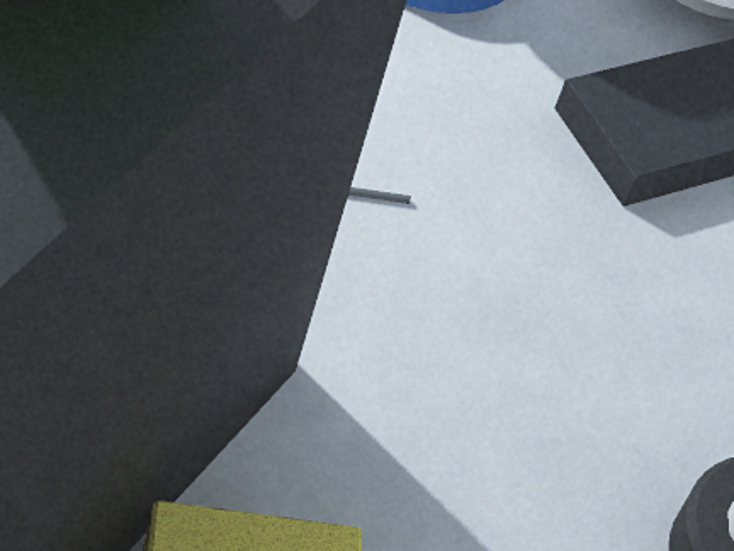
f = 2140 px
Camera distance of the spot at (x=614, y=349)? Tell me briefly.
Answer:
Estimated at 112.4 centimeters.
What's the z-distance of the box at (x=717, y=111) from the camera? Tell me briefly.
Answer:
Somewhere near 121.7 centimeters.
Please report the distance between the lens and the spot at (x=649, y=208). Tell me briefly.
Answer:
It's 119.4 centimeters away.
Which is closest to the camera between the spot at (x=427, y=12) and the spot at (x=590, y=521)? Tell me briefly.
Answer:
I'd say the spot at (x=590, y=521).
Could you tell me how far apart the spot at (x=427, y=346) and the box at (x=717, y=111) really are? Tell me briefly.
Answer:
24.4 centimeters
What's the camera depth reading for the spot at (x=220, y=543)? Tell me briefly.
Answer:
Maybe 95.8 centimeters.
